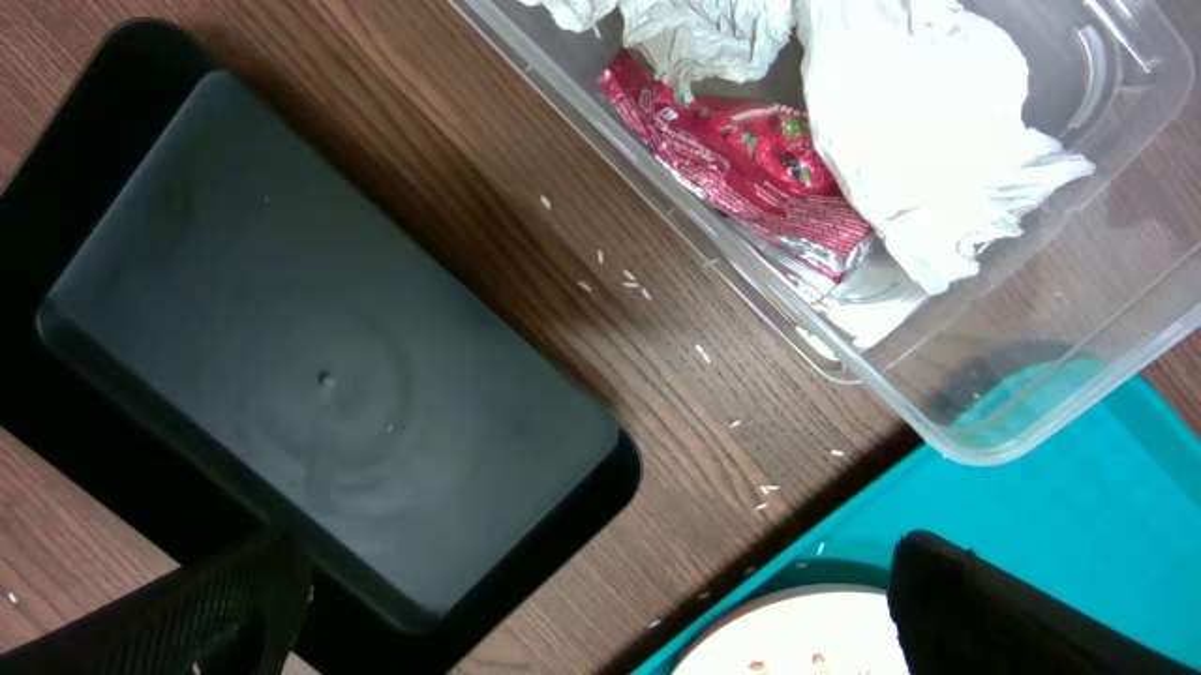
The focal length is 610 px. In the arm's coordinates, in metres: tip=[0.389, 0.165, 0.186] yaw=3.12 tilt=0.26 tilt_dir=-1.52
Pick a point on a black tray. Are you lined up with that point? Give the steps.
Black tray: pixel (152, 484)
Going straight down, the gripper lands at: (608, 331)
Offset right in the image ~ -0.220 m
Offset up in the image ~ -0.077 m
Image right, in the arm's axes = (cos(yaw), sin(yaw)) = (cos(3.12), sin(3.12)) = (-1.000, 0.022)
Image up, in the arm's axes = (-sin(yaw), cos(yaw)) = (-0.022, -1.000)
Move = offset right * image right + offset up * image up = -0.220 * (-1.000, 0.022) + (-0.077) * (-0.022, -1.000) = (0.222, 0.072) m
Goal = tip + move = (0.389, 0.165) + (0.222, 0.072) = (0.611, 0.237) m
Distance to move = sqrt(0.222**2 + 0.072**2) = 0.233 m
Lined up (within 0.02 m)? 0.233 >= 0.02, so no
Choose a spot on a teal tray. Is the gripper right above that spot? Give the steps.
Teal tray: pixel (1078, 516)
Going straight down, the gripper lands at: (608, 331)
Offset right in the image ~ 0.228 m
Offset up in the image ~ -0.087 m
Image right, in the arm's axes = (cos(yaw), sin(yaw)) = (cos(3.12), sin(3.12)) = (-1.000, 0.022)
Image up, in the arm's axes = (-sin(yaw), cos(yaw)) = (-0.022, -1.000)
Move = offset right * image right + offset up * image up = 0.228 * (-1.000, 0.022) + (-0.087) * (-0.022, -1.000) = (-0.226, 0.092) m
Goal = tip + move = (0.389, 0.165) + (-0.226, 0.092) = (0.163, 0.257) m
Distance to move = sqrt((-0.226)**2 + 0.092**2) = 0.244 m
Lined up (within 0.02 m)? 0.244 >= 0.02, so no
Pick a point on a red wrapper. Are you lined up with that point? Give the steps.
Red wrapper: pixel (732, 147)
Going straight down, the gripper lands at: (608, 331)
Offset right in the image ~ 0.048 m
Offset up in the image ~ 0.079 m
Image right, in the arm's axes = (cos(yaw), sin(yaw)) = (cos(3.12), sin(3.12)) = (-1.000, 0.022)
Image up, in the arm's axes = (-sin(yaw), cos(yaw)) = (-0.022, -1.000)
Move = offset right * image right + offset up * image up = 0.048 * (-1.000, 0.022) + 0.079 * (-0.022, -1.000) = (-0.050, -0.078) m
Goal = tip + move = (0.389, 0.165) + (-0.050, -0.078) = (0.339, 0.087) m
Distance to move = sqrt((-0.050)**2 + (-0.078)**2) = 0.093 m
Lined up (within 0.02 m)? 0.093 >= 0.02, so no
